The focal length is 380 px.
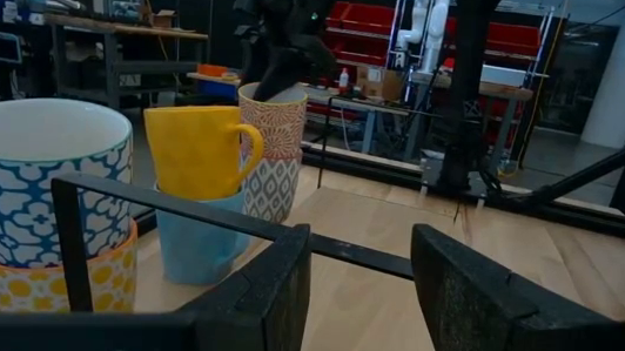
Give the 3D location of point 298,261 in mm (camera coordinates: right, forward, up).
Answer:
(-3, 84, -19)

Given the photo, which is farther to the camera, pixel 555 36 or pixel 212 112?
pixel 555 36

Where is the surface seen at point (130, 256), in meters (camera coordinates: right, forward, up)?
(-0.125, 0.269, -0.056)

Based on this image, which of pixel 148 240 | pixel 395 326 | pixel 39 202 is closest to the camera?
pixel 39 202

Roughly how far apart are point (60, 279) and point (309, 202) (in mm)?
411

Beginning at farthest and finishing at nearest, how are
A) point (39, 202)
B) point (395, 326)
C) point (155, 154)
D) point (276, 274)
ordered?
point (155, 154)
point (395, 326)
point (39, 202)
point (276, 274)

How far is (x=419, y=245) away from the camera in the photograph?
9.7 centimetres

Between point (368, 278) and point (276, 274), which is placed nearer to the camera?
point (276, 274)

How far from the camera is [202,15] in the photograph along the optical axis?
13.714 ft

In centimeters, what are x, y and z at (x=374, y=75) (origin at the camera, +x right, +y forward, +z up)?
(45.6, 278.8, 73.5)

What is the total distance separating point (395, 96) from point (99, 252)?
8.944ft

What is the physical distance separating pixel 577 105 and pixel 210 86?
3.959m

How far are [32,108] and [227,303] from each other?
0.251m

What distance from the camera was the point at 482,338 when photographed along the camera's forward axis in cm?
6.6

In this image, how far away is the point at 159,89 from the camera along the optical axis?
136.85 inches

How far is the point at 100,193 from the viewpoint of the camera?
0.163 m

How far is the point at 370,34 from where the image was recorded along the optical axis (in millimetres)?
3356

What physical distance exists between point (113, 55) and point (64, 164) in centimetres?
343.9

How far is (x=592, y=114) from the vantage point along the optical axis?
13.357ft

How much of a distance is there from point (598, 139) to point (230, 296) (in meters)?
5.193

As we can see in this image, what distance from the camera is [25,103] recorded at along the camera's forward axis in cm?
24.3

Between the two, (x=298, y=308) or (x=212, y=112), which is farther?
(x=212, y=112)

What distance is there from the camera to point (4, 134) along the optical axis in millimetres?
233
